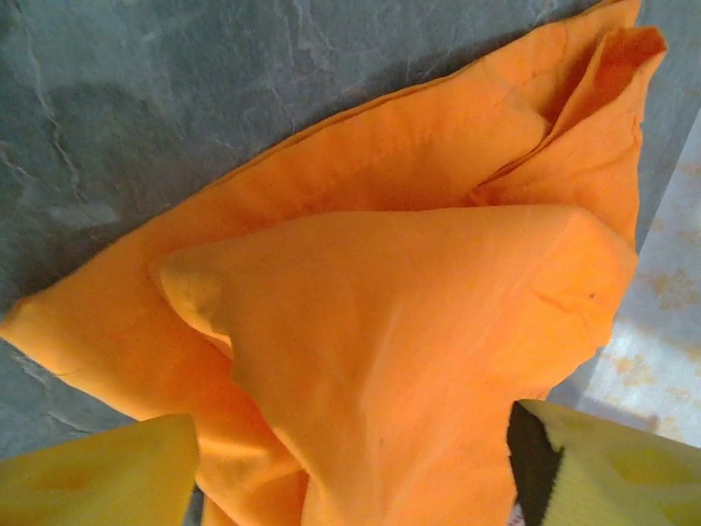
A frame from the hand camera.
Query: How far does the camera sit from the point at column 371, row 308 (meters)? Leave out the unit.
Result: 0.126
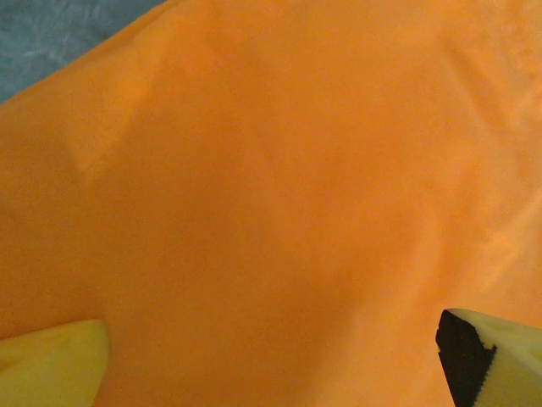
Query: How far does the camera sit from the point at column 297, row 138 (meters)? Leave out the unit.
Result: 0.124
